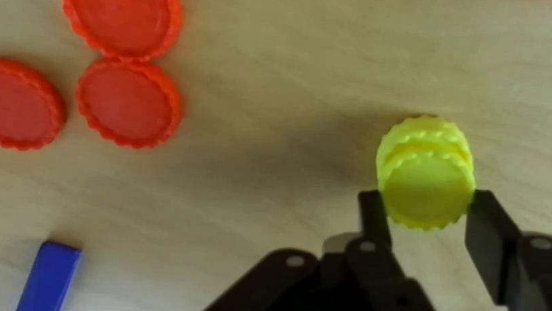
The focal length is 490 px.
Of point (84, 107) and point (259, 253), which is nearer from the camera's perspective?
point (84, 107)

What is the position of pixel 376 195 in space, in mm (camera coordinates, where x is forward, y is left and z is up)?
(156, -32, -13)

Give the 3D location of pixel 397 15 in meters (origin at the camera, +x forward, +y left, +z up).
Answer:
(0.144, -0.036, 0.042)

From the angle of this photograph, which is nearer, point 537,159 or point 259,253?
point 537,159

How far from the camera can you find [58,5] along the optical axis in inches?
6.13

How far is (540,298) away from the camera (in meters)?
0.09

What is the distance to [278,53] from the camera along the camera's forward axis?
156 mm

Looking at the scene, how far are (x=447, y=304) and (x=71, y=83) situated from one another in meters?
0.18

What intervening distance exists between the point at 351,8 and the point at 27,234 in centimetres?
16.1

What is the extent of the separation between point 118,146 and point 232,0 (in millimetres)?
70

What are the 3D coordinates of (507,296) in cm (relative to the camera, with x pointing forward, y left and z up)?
(12.8, -6.3, -3.9)

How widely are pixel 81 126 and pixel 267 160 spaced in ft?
0.21

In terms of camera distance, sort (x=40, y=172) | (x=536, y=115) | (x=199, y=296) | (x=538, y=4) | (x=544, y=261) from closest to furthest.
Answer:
(x=544, y=261) < (x=538, y=4) < (x=536, y=115) < (x=40, y=172) < (x=199, y=296)

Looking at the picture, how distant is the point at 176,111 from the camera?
168mm

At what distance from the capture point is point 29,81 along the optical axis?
16.6 centimetres

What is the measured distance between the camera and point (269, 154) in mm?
180

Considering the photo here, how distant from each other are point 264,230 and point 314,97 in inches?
2.57

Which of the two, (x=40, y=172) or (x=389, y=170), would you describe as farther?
(x=40, y=172)

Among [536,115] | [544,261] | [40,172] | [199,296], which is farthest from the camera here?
[199,296]

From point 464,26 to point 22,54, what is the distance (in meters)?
0.14

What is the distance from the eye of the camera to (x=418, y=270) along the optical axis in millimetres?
207

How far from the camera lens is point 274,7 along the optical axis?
0.485ft

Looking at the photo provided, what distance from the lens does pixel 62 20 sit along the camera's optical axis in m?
0.16
